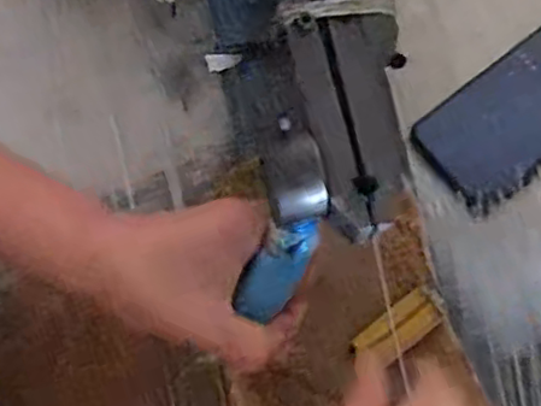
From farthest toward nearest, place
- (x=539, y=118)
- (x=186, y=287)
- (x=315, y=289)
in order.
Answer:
(x=539, y=118)
(x=315, y=289)
(x=186, y=287)

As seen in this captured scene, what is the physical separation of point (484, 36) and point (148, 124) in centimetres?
23.7

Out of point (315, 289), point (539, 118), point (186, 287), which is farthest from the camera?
point (539, 118)

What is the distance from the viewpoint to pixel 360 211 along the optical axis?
1.036 ft

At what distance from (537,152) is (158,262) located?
26.5cm

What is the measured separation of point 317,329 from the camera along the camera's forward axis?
1.323 feet

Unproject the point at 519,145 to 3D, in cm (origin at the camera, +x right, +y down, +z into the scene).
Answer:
(16.3, -3.8, 48.4)

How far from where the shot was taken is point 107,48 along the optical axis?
529 mm

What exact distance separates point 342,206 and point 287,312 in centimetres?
8.1

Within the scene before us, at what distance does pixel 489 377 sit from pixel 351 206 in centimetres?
15.0

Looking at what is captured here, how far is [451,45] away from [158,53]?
202mm

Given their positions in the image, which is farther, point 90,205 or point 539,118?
point 539,118

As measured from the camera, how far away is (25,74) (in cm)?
52.6

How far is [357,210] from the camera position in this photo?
0.316m

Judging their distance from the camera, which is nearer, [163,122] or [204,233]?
[204,233]

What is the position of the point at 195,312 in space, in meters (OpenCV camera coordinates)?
(-0.036, 0.053, 0.358)

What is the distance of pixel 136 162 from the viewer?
506mm

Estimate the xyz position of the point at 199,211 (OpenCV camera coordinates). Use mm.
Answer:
(-35, 4, 367)

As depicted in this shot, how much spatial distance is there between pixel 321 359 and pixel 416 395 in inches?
3.36

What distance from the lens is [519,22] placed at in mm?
508

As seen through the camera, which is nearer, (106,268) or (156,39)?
(106,268)

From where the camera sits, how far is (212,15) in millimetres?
522

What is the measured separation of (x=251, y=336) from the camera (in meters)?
0.351
